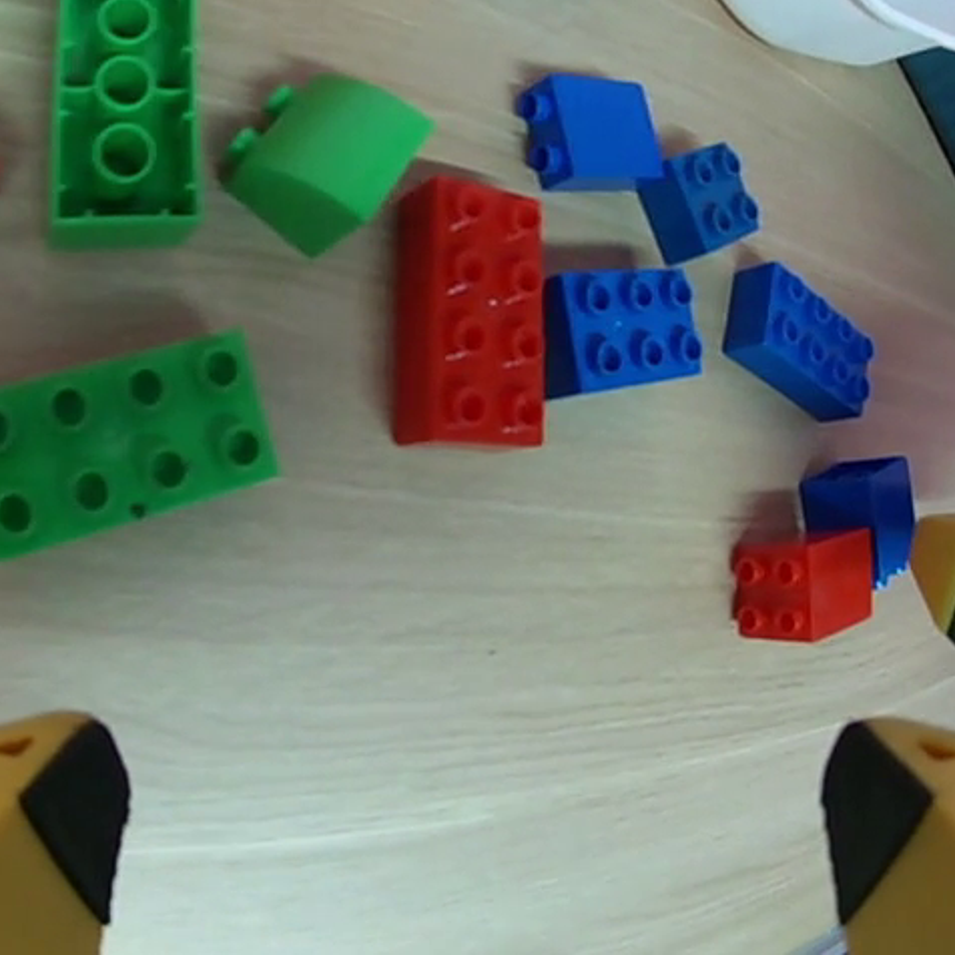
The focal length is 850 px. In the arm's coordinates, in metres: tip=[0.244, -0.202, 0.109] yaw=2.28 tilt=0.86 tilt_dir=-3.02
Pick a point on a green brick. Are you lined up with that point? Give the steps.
Green brick: at (113, 440)
Going straight down, the gripper lands at: (227, 659)
Offset right in the picture: about -0.030 m
Offset up in the picture: about 0.046 m
Picture right, in the arm's axes = (cos(yaw), sin(yaw)) = (cos(2.28), sin(2.28)) = (-0.651, 0.759)
Picture up, in the arm's axes = (-sin(yaw), cos(yaw)) = (-0.759, -0.651)
Move = offset right * picture right + offset up * picture up = -0.030 * (-0.651, 0.759) + 0.046 * (-0.759, -0.651) = (-0.015, -0.053) m
Target = tip + move = (0.244, -0.202) + (-0.015, -0.053) = (0.229, -0.255) m
Length of the move = sqrt((-0.015)^2 + (-0.053)^2) = 0.055 m
Lined up (within 0.02 m)? 0.055 >= 0.02, so no
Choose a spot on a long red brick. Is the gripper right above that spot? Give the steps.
Long red brick: at (470, 311)
Going straight down, the gripper lands at: (227, 659)
Offset right in the picture: about 0.049 m
Offset up in the picture: about 0.082 m
Picture right, in the arm's axes = (cos(yaw), sin(yaw)) = (cos(2.28), sin(2.28)) = (-0.651, 0.759)
Picture up, in the arm's axes = (-sin(yaw), cos(yaw)) = (-0.759, -0.651)
Move = offset right * picture right + offset up * picture up = 0.049 * (-0.651, 0.759) + 0.082 * (-0.759, -0.651) = (-0.094, -0.016) m
Target = tip + move = (0.244, -0.202) + (-0.094, -0.016) = (0.150, -0.218) m
Length of the move = sqrt((-0.094)^2 + (-0.016)^2) = 0.095 m
Lined up (within 0.02 m)? 0.095 >= 0.02, so no
